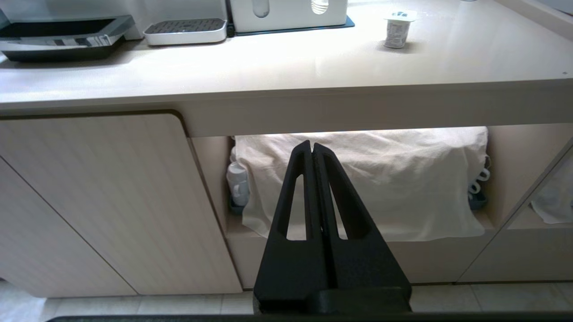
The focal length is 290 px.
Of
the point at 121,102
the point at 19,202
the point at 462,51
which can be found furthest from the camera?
the point at 19,202

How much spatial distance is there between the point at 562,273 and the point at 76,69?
1654mm

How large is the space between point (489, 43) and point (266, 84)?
1.627 ft

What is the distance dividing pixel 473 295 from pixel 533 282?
10.08 inches

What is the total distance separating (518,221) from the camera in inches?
34.32

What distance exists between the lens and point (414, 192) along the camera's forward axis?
83.1 centimetres

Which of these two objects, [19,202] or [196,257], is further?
[196,257]

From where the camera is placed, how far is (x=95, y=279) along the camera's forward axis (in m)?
1.033

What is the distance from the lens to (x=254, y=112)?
54.5cm

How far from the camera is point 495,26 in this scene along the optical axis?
68.7cm

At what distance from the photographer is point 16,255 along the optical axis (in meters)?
0.910

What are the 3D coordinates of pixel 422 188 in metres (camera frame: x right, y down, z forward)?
(0.389, 0.066, 0.824)

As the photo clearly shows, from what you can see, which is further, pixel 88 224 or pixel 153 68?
pixel 88 224

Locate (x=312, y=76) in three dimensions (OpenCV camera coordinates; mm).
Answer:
(49, -164, 539)

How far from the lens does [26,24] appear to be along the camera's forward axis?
654mm

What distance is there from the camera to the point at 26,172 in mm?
640

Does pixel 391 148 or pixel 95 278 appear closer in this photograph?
pixel 391 148

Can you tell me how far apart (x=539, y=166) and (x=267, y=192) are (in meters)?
0.690

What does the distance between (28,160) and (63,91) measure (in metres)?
0.196

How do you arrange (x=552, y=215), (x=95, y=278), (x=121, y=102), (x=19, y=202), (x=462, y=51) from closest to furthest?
(x=121, y=102), (x=462, y=51), (x=19, y=202), (x=552, y=215), (x=95, y=278)

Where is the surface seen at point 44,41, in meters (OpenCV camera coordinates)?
(-0.491, -0.250, 0.583)

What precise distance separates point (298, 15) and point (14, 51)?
24.55 inches

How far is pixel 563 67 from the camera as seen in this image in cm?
52.7
